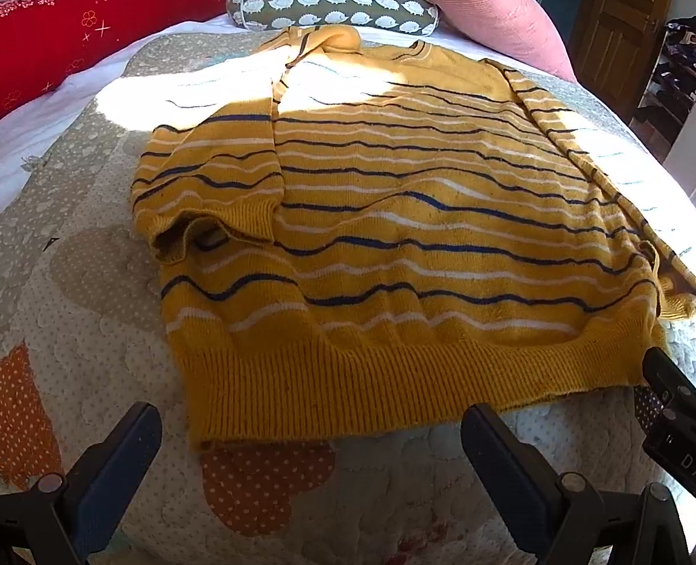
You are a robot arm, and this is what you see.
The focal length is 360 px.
[INFO] farther from viewpoint the point at <393, 75> vs the point at <522, 240>: point at <393, 75>
[INFO] 3D dist the point at <404, 390> to the point at <362, 27> (centimetres): 70
[INFO] range delta the point at <39, 256> minus the point at <404, 390> (centimetres): 3
[INFO] the point at <133, 144> depth (from camera) (centimetres): 28
[INFO] the point at <362, 27> camera range (centimetres): 58
[INFO] camera depth of the point at <153, 12> (centimetres): 47
